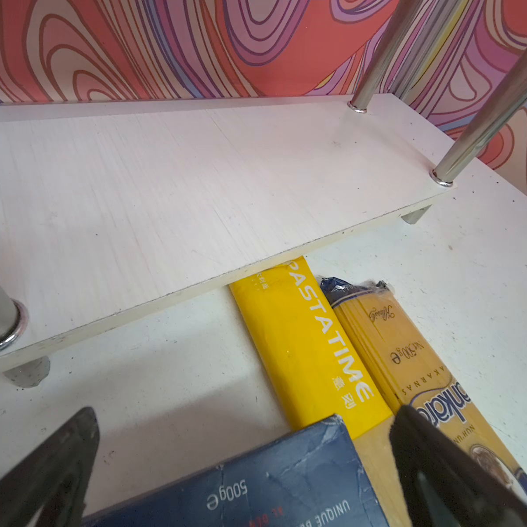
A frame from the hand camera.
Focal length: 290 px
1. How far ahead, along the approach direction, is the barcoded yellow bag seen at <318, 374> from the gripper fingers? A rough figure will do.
about 4 inches
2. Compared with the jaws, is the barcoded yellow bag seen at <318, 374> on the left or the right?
right
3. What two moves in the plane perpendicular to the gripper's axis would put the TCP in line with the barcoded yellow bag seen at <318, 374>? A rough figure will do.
2 inches right and 3 inches down
